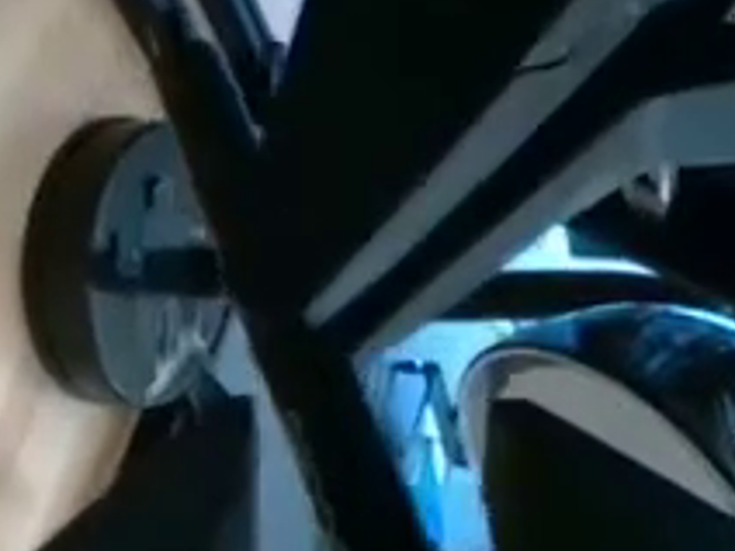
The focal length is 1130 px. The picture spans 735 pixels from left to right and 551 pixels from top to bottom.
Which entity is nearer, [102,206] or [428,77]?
[428,77]

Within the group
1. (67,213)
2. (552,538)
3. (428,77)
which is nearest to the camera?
(552,538)

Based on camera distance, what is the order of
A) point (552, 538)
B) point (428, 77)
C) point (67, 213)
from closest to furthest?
point (552, 538), point (428, 77), point (67, 213)

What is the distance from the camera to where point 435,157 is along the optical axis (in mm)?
123

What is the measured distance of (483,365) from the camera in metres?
0.337

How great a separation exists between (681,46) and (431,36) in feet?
0.154

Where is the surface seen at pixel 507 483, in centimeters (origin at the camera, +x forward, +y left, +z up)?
(9.8, -1.2, -1.8)

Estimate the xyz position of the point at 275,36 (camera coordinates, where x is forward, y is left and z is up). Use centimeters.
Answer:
(61.1, 5.1, 13.2)

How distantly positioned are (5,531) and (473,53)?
374 millimetres

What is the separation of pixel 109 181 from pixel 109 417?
0.120 metres

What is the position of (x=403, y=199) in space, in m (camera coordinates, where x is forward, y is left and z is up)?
(0.123, -0.004, 0.008)

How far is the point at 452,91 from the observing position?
0.124 metres

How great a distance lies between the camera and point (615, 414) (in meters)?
0.309

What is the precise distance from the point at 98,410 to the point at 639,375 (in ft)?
0.886

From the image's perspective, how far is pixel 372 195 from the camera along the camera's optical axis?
12.4 cm

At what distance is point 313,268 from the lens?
12.3cm

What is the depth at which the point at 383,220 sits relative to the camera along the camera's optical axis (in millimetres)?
123

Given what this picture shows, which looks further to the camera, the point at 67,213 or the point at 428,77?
the point at 67,213

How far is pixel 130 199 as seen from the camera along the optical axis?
454 millimetres

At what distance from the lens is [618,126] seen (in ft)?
0.485

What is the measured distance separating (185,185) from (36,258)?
0.084 metres
